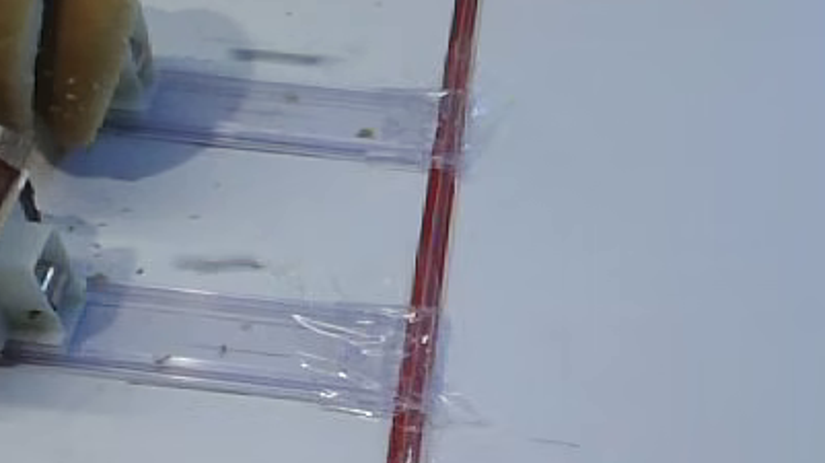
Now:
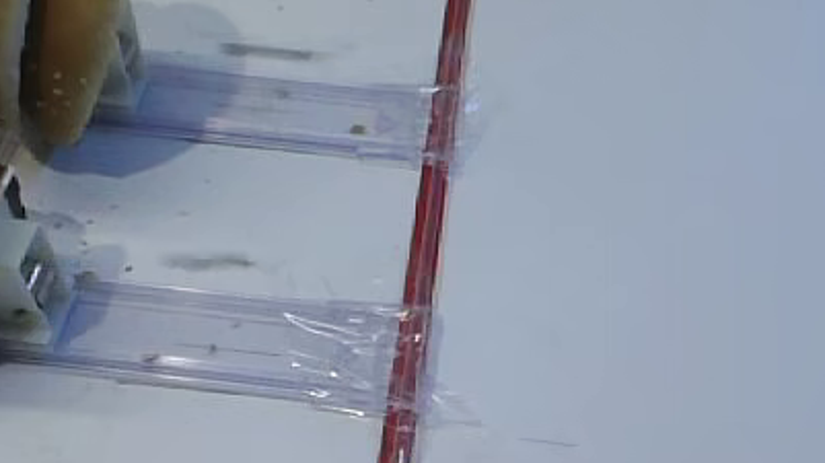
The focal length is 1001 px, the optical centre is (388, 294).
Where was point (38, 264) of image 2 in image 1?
[51, 266]
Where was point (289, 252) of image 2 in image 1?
[298, 254]
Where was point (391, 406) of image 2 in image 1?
[399, 406]
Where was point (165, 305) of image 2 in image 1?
[176, 307]
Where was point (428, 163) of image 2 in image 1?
[436, 167]
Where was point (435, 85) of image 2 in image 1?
[442, 89]
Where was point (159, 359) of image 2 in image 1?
[170, 359]
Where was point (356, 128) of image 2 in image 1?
[364, 132]
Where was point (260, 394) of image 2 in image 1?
[269, 394]
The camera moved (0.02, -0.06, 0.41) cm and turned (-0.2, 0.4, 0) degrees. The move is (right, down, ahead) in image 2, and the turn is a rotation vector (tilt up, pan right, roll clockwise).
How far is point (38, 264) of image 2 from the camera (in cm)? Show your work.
In image 1: (51, 266)
Lens distortion: small
Without the rotation = (51, 266) rotated by (0.2, -0.4, 0) degrees = (43, 262)
Parallax in x = 43 - 38 = 5 px, too small to triangulate
Depth by eye ≈ 31.1 cm
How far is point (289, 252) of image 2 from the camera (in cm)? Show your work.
In image 1: (298, 254)
Lens distortion: small
Without the rotation = (298, 254) rotated by (0.2, -0.4, 0) degrees = (291, 250)
Parallax in x = 291 - 289 = 2 px, too small to triangulate
Depth by eye ≈ 35.8 cm
